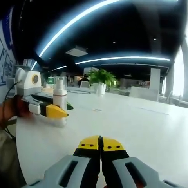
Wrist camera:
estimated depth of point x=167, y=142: 0.112 m
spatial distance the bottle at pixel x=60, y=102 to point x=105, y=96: 0.703 m
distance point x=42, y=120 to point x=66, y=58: 5.097 m
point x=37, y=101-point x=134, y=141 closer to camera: point x=134, y=141
